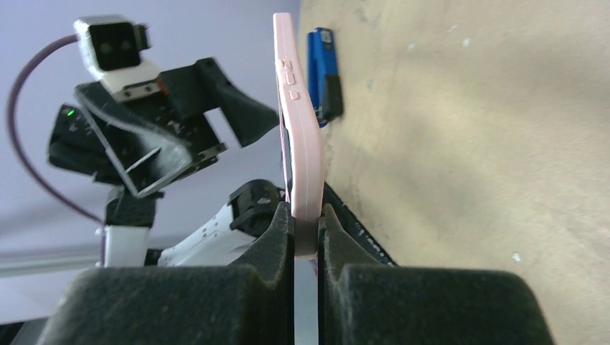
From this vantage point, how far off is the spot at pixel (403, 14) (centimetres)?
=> 31.5cm
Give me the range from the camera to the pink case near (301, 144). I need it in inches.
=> 4.2in
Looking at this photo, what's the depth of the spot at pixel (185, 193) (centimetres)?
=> 77.0cm
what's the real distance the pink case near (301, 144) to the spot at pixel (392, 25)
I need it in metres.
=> 0.287m
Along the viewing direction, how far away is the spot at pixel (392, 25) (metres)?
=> 0.332m
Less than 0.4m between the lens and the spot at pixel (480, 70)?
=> Yes
